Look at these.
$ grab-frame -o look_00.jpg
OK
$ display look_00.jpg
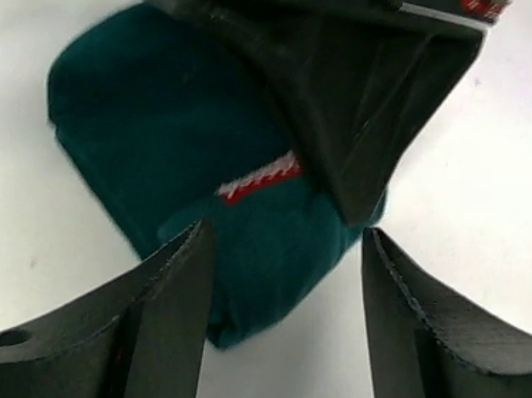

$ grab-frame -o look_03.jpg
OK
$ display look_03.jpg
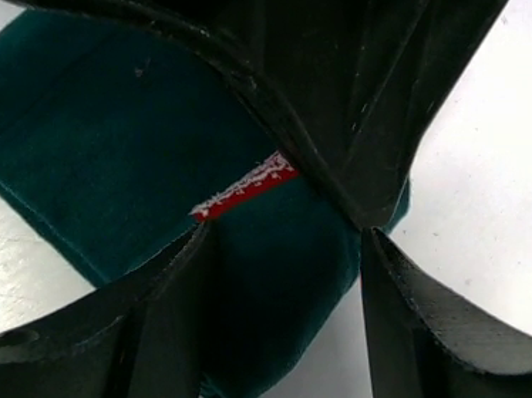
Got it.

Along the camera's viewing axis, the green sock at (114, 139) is 16.6 centimetres out.
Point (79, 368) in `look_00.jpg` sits 6.7 centimetres from the camera.
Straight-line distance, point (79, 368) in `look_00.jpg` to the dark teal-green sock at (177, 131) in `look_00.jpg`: 14.8 centimetres.
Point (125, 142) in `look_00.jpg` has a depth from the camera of 20.2 centimetres.
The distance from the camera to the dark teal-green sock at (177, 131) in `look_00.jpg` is 20.8 centimetres.
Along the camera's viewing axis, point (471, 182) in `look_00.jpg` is 26.9 centimetres out.
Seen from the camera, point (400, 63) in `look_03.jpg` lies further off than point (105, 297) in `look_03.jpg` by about 2.4 centimetres.
